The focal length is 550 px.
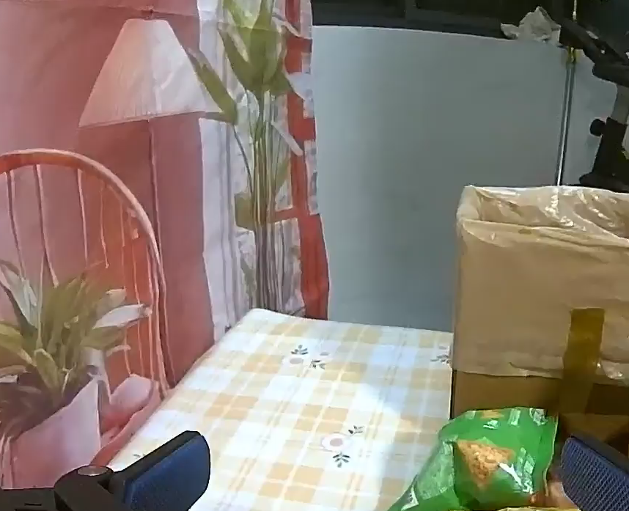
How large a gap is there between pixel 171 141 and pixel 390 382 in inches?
15.52

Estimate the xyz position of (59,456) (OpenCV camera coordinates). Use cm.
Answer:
(-26.9, 19.8, 49.5)

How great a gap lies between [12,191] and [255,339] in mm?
405

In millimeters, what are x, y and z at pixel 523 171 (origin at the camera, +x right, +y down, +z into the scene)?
(701, -298, 1758)

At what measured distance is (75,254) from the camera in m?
0.519

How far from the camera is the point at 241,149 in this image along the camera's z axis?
32.39 inches

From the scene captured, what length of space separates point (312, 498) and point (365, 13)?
1.386 meters

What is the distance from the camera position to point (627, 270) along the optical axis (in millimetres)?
382

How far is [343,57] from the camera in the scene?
135.7cm

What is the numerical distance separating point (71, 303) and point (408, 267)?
1.218 m

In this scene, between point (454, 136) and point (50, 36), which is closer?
point (50, 36)

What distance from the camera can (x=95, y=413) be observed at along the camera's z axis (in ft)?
1.807

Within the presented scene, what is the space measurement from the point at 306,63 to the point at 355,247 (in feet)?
2.067

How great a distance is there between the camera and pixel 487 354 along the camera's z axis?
44.5 centimetres

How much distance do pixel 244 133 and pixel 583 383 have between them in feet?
1.984

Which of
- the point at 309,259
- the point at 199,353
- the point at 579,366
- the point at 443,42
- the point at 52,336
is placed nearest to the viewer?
the point at 579,366

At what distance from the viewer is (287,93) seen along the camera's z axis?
36.98 inches

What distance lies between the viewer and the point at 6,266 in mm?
434

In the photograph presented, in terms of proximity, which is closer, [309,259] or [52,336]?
[52,336]

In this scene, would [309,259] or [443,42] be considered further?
[443,42]

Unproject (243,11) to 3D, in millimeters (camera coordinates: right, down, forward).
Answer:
(-116, -370, 769)

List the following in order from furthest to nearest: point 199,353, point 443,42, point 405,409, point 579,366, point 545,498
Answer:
point 443,42
point 199,353
point 405,409
point 579,366
point 545,498

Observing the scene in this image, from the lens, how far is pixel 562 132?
1.809 metres
